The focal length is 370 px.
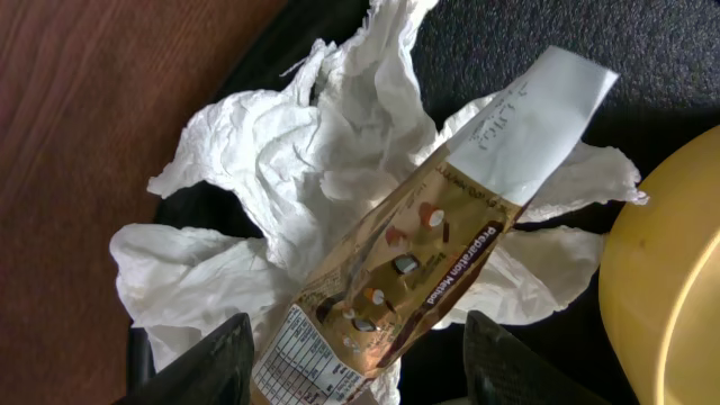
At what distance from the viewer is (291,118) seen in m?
0.095

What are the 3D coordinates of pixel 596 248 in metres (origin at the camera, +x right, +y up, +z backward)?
(0.072, -0.014, -0.112)

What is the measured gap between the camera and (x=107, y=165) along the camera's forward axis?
132 millimetres

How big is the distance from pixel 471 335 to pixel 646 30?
0.323 ft

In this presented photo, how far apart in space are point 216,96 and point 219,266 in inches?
1.85

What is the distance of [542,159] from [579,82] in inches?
0.57

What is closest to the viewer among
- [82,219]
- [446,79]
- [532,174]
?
[532,174]

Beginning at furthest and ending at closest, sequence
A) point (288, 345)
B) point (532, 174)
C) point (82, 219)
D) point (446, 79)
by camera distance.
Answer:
point (82, 219), point (446, 79), point (288, 345), point (532, 174)

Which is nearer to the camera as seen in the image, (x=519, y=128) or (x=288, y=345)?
(x=519, y=128)

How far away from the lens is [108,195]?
13.5cm

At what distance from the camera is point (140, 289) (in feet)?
0.322

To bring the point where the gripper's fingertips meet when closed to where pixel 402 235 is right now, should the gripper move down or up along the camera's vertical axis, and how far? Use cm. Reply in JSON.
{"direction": "up", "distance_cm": 2.7}

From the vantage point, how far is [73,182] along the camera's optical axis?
0.443ft

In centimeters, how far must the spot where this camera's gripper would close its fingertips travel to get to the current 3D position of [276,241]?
3.2

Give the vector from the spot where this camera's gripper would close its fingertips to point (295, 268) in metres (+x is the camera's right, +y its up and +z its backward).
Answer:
(-0.017, 0.016, -0.004)

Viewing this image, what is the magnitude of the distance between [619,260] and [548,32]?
2.66 inches

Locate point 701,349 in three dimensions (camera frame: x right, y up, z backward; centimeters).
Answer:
(11.2, -4.8, -11.9)

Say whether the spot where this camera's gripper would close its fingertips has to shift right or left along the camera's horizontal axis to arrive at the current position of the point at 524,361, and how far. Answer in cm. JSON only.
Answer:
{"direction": "right", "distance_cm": 3.1}

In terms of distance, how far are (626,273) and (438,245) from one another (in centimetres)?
5.9

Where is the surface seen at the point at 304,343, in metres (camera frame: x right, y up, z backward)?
(-0.014, -0.033, -0.087)

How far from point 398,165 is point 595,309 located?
8.6 centimetres

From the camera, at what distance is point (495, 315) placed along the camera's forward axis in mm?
117

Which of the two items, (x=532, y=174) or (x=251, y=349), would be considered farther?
(x=251, y=349)

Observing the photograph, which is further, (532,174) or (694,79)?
(694,79)

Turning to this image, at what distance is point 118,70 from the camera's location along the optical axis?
0.124 meters

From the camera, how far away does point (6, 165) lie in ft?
0.447

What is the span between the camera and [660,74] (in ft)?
0.343
